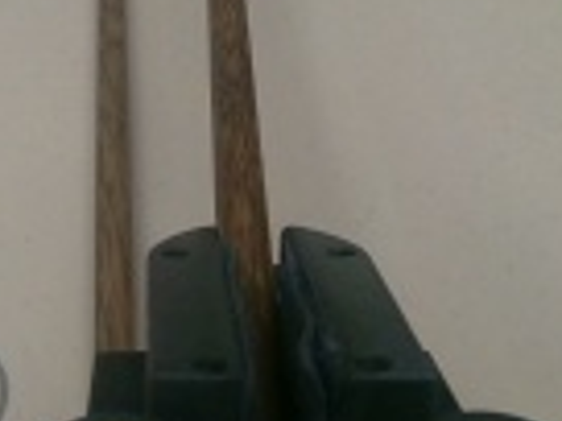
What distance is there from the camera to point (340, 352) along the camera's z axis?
0.081 m

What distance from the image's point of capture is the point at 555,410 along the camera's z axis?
143mm

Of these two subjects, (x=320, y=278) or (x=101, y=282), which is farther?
(x=101, y=282)

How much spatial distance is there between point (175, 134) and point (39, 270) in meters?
0.039

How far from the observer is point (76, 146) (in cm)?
17.1

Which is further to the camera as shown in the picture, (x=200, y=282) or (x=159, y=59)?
(x=159, y=59)

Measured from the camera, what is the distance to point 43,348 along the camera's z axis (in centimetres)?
14.5

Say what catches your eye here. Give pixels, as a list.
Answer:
- held chopstick (233, 125)

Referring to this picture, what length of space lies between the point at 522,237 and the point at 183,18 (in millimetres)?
83

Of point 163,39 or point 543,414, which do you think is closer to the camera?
point 543,414

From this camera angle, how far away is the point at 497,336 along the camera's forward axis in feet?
0.492

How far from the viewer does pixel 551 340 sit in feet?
0.492

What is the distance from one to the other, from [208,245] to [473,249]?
7.1 centimetres

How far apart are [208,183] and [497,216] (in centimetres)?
5.2

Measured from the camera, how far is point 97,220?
161 millimetres

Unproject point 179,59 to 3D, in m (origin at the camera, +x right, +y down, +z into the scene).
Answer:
(-0.021, -0.031, 0.185)

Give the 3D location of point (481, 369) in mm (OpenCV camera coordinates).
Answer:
(31, 25, 146)

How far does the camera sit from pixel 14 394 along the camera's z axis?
5.51 inches
